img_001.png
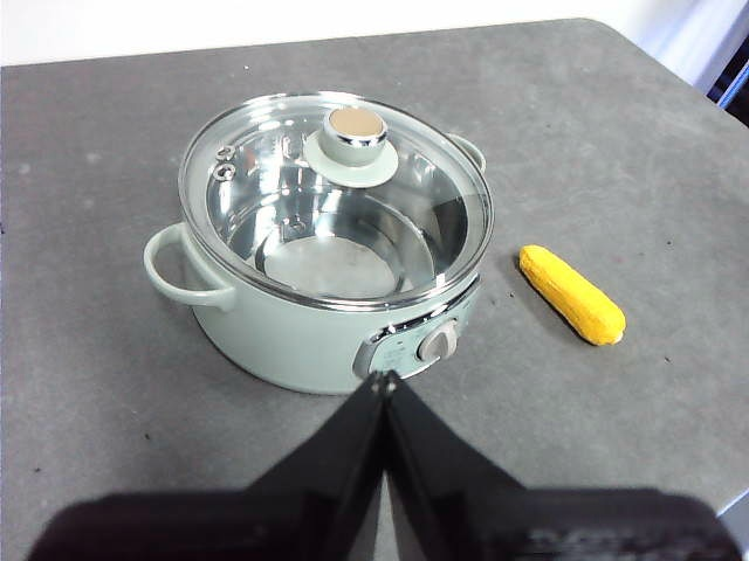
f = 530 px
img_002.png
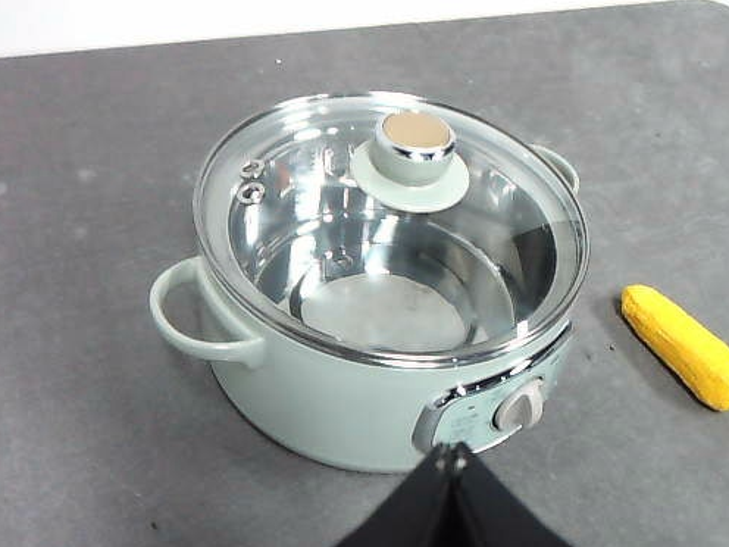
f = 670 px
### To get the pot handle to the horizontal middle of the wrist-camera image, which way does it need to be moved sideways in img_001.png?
Right

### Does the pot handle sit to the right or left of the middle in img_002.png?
Left

